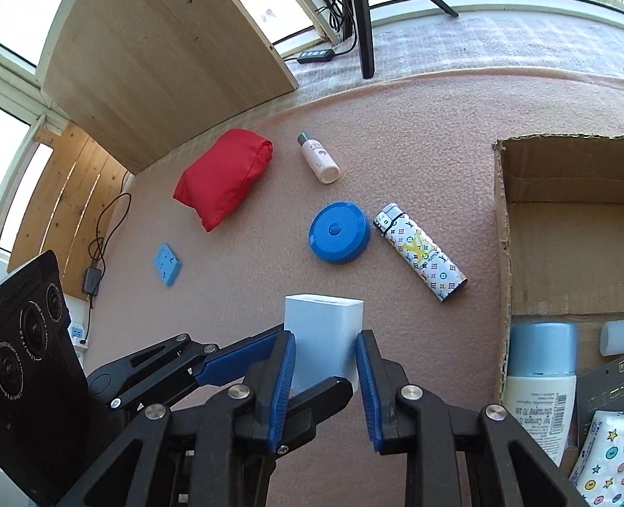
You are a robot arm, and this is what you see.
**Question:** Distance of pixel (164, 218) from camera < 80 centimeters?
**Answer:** Yep

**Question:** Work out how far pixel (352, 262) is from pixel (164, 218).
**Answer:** 35.4 centimeters

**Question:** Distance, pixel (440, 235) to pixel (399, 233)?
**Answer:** 3.0 centimeters

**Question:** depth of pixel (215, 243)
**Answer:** 31.6 centimeters

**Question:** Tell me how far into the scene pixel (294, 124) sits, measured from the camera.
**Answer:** 31.7 centimeters

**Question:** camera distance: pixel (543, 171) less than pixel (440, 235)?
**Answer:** Yep

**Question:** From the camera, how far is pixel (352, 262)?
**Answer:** 21.5 centimeters

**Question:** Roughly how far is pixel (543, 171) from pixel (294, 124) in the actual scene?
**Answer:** 27.4 centimeters

